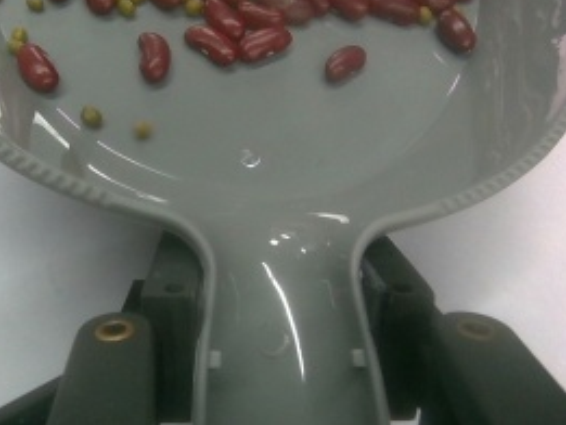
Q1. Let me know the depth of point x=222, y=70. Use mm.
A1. 150 mm

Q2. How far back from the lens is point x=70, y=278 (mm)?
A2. 127 mm

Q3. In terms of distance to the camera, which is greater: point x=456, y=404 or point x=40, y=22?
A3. Point x=40, y=22

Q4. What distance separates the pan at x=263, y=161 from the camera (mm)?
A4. 133 mm

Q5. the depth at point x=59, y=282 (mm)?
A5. 125 mm

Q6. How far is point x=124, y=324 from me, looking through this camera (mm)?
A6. 69 mm

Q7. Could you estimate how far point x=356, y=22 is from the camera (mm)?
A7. 170 mm

